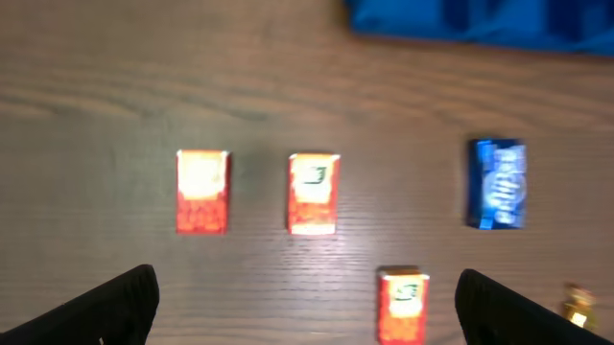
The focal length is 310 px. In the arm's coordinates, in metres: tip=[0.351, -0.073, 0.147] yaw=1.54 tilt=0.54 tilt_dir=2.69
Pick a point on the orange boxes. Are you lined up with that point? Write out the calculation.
Orange boxes: at (202, 192)
Going straight down, the gripper lands at: (266, 220)
Error right in the image ≈ -0.048 m
Error up in the image ≈ 0.024 m
Image right, in the arm's axes = (cos(yaw), sin(yaw)) = (cos(1.54), sin(1.54)) = (0.031, 1.000)
Image up, in the arm's axes = (-sin(yaw), cos(yaw)) = (-1.000, 0.031)
Move = error right * image right + error up * image up = -0.048 * (0.031, 1.000) + 0.024 * (-1.000, 0.031) = (-0.025, -0.047) m
Target = tip + move = (0.351, -0.073) + (-0.025, -0.047) = (0.326, -0.120) m
Length of the move = sqrt((-0.025)^2 + (-0.047)^2) = 0.053 m
Lined up (within 0.02 m)? 0.053 >= 0.02, so no
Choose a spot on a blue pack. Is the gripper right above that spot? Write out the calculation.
Blue pack: at (495, 184)
Going straight down, the gripper lands at: (266, 220)
Error right in the image ≈ 0.187 m
Error up in the image ≈ 0.032 m
Image right, in the arm's axes = (cos(yaw), sin(yaw)) = (cos(1.54), sin(1.54)) = (0.031, 1.000)
Image up, in the arm's axes = (-sin(yaw), cos(yaw)) = (-1.000, 0.031)
Move = error right * image right + error up * image up = 0.187 * (0.031, 1.000) + 0.032 * (-1.000, 0.031) = (-0.026, 0.188) m
Target = tip + move = (0.351, -0.073) + (-0.026, 0.188) = (0.325, 0.115) m
Length of the move = sqrt((-0.026)^2 + 0.188^2) = 0.190 m
Lined up (within 0.02 m)? 0.190 >= 0.02, so no
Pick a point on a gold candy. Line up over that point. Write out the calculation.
Gold candy: at (576, 302)
Going straight down, the gripper lands at: (266, 220)
Error right in the image ≈ 0.297 m
Error up in the image ≈ -0.081 m
Image right, in the arm's axes = (cos(yaw), sin(yaw)) = (cos(1.54), sin(1.54)) = (0.031, 1.000)
Image up, in the arm's axes = (-sin(yaw), cos(yaw)) = (-1.000, 0.031)
Move = error right * image right + error up * image up = 0.297 * (0.031, 1.000) + (-0.081) * (-1.000, 0.031) = (0.090, 0.294) m
Target = tip + move = (0.351, -0.073) + (0.090, 0.294) = (0.441, 0.221) m
Length of the move = sqrt(0.090^2 + 0.294^2) = 0.307 m
Already lined up (within 0.02 m)? 0.307 >= 0.02, so no
